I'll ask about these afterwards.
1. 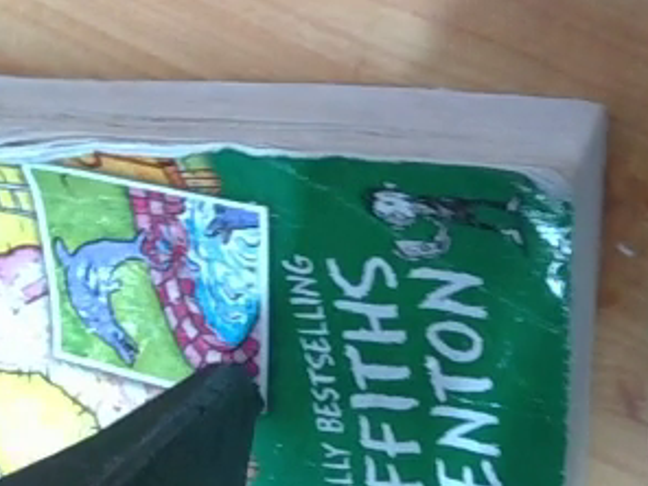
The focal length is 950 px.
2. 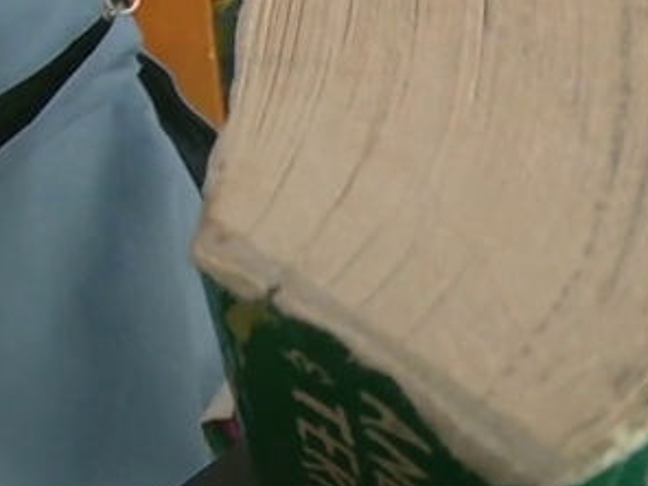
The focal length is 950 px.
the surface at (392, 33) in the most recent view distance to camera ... 6.2 cm.
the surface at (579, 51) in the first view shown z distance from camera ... 13.8 cm.
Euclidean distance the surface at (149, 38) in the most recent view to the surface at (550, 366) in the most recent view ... 52.9 cm.
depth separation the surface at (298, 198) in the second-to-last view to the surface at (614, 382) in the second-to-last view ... 2.3 cm.
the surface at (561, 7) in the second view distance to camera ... 6.0 cm.
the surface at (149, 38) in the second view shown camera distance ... 55.6 cm.
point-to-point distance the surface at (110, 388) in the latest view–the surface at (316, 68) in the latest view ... 31.4 cm.
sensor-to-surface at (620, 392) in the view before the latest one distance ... 15.3 cm.
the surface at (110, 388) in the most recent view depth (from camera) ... 36.0 cm.
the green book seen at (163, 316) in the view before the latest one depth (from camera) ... 15.2 cm.
